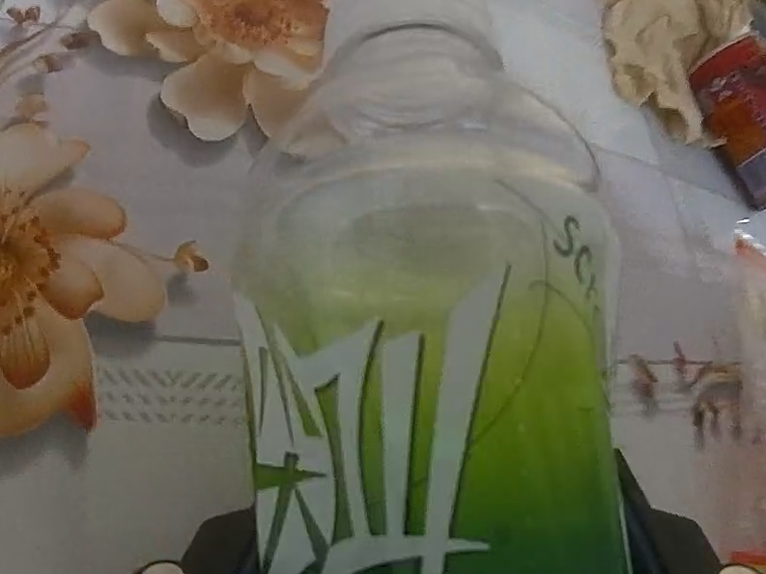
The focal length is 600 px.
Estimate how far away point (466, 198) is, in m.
0.09
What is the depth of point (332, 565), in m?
0.07
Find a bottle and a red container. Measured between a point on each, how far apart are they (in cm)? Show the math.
Bottle: pixel (428, 261), depth ≈ 8.3 cm
Red container: pixel (755, 104), depth ≈ 28.4 cm
Gap in the image plane ≈ 21.0 cm
Depth gap = 28.4 − 8.3 = 20.1 cm
Distance = √(gap in the image plane² + depth gap²) = √(21.0² + 20.1²) = 29.1 cm
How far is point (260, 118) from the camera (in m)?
0.17
